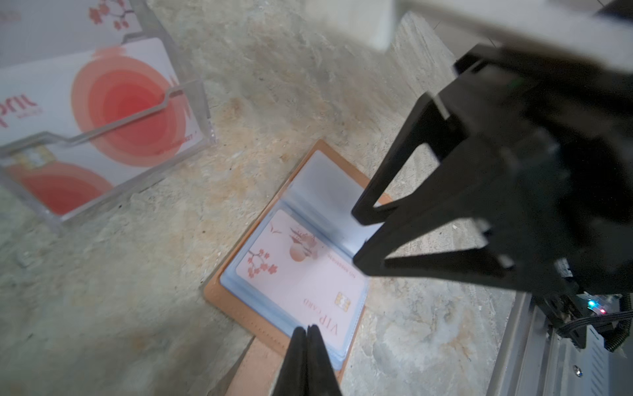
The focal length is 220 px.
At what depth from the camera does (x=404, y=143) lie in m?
0.133

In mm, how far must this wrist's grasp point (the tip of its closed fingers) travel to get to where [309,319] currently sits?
52

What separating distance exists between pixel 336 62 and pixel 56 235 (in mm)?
293

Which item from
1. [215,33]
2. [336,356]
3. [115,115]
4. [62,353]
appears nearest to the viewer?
[62,353]

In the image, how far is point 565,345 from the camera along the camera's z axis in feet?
0.836

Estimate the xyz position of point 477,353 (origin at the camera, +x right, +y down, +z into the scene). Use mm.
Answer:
(156, 123, 199)

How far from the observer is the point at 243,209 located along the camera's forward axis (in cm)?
15.4

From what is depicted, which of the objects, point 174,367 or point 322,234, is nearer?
point 174,367

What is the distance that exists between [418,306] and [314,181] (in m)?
0.134

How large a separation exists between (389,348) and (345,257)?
0.069 metres

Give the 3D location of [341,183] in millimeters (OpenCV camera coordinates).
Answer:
(31, -21, 200)

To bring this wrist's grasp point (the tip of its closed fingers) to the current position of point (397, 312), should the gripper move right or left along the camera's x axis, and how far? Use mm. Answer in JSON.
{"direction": "right", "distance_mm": 72}

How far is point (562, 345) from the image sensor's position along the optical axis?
25.3cm

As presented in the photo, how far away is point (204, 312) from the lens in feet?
0.407

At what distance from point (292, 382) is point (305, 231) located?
0.106 meters

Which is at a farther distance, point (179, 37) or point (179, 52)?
point (179, 37)

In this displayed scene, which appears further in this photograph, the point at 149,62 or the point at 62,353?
the point at 149,62

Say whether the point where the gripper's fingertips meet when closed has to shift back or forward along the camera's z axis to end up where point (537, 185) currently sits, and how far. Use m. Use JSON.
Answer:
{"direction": "back", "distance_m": 0.031}

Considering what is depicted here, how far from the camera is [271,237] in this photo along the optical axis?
15.4 centimetres

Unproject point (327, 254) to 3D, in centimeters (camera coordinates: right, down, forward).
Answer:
(1.5, 3.3, 16.4)

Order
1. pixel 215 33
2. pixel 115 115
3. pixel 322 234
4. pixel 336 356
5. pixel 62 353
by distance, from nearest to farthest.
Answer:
pixel 62 353 < pixel 115 115 < pixel 336 356 < pixel 322 234 < pixel 215 33

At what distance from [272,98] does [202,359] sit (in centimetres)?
19.3

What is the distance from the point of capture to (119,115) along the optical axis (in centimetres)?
12.2

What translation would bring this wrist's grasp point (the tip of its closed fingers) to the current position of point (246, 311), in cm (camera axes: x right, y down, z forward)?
(-3.6, 0.7, 3.7)

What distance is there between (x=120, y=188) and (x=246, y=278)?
8.9cm

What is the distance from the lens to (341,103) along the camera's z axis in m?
0.248

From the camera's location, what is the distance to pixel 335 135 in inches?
8.73
